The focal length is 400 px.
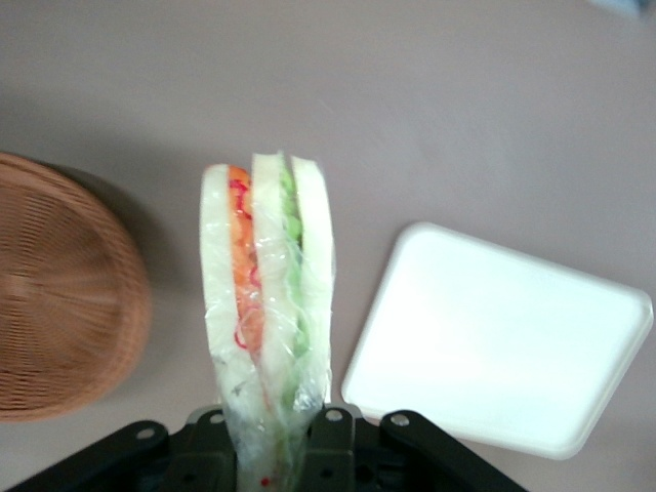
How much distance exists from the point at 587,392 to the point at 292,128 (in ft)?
1.801

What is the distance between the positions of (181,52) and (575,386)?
661mm

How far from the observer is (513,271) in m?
0.508

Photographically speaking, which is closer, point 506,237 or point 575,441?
point 506,237

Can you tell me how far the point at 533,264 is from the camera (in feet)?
1.674

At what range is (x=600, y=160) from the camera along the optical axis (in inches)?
18.99

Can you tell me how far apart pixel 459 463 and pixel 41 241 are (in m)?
0.480

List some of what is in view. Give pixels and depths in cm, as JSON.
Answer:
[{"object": "cream tray", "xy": [492, 339], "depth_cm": 53.1}, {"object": "basket", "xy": [62, 296], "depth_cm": 44.1}, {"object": "sandwich", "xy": [267, 308], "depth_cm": 11.6}]

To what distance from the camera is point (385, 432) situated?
0.106 m

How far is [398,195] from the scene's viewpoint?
468 millimetres

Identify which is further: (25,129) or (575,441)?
(575,441)

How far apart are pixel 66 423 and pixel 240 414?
52.5 centimetres

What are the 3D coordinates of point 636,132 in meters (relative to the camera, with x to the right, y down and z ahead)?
(0.368, -0.143, 0.477)

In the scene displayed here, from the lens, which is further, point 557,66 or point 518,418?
point 518,418

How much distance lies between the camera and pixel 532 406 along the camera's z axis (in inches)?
22.28

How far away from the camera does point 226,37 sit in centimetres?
40.6

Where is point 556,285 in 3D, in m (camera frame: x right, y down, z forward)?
(0.297, 0.045, 0.522)

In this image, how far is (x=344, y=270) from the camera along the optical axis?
1.595ft
